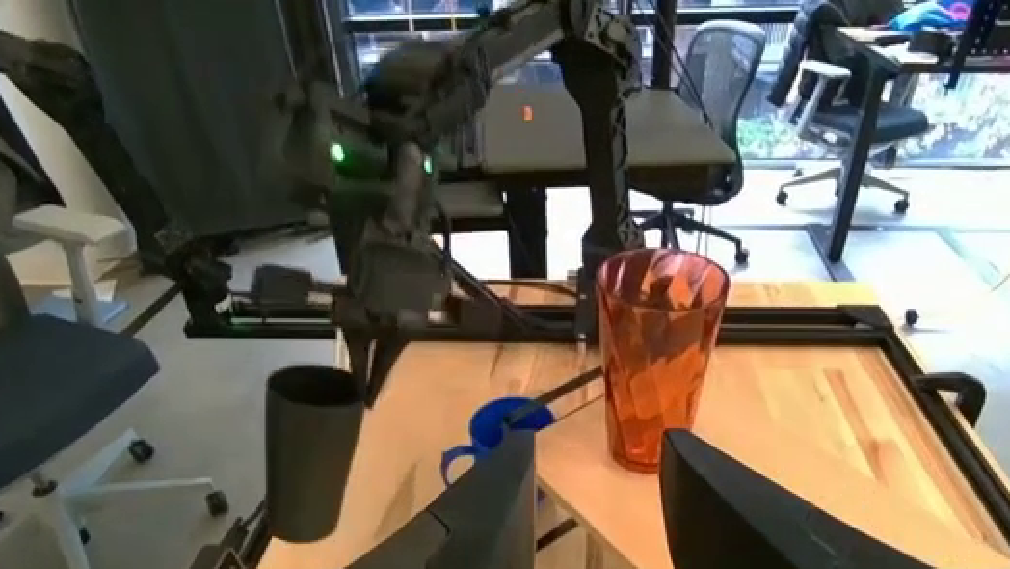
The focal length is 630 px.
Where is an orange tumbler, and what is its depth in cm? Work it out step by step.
Pixel: (664, 288)
Edges: (604, 360), (708, 360)
Apparent size = 708 - 604 = 104 px
Actual size ≈ 7.3 cm
Depth = focal length * actual size / apparent size = 630 * 7.3 / 104 = 44.2 cm
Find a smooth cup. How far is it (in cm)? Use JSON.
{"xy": [313, 402], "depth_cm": 47.0}
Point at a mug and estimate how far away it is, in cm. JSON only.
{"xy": [488, 425], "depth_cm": 64.0}
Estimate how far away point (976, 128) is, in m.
3.70
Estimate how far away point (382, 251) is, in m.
0.42
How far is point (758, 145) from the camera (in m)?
3.92
